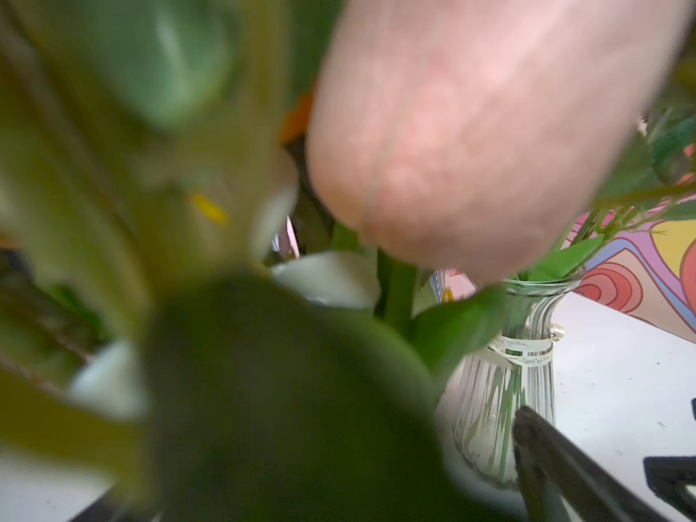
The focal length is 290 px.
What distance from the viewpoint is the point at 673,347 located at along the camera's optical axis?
0.424 metres

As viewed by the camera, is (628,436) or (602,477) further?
(628,436)

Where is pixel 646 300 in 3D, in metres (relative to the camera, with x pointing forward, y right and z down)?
(0.556, 0.600, 0.074)

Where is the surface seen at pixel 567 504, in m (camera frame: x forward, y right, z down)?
(0.066, 0.051, 0.053)

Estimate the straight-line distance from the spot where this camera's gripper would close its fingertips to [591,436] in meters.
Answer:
0.375

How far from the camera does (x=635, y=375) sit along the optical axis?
38.4 centimetres

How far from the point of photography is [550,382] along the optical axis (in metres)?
0.262

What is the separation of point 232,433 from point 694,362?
627mm

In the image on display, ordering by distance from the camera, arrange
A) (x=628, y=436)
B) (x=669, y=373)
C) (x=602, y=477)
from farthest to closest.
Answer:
(x=669, y=373), (x=628, y=436), (x=602, y=477)

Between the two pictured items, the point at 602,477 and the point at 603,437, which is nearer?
the point at 602,477

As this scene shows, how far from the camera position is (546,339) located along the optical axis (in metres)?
0.246

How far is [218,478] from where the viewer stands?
0.064 metres

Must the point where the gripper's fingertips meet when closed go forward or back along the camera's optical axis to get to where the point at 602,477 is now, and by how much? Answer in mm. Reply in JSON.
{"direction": "back", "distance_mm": 33}

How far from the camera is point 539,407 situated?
26.5 centimetres

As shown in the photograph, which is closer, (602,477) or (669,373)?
(602,477)

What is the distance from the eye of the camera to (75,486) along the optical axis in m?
0.346

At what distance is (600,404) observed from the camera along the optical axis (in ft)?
1.152

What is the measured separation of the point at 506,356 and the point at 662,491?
12.3 cm

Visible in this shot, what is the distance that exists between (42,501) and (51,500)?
11 mm

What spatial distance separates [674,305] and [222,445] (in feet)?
2.569

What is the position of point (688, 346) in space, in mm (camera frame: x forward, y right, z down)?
(421, 523, 123)

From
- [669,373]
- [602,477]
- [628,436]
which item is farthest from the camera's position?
[669,373]

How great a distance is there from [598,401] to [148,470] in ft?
1.567

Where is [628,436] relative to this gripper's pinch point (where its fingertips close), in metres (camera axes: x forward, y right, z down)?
(0.216, 0.309, 0.135)

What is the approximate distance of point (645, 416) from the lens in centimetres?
33.0

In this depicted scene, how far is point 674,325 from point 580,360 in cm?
28.9
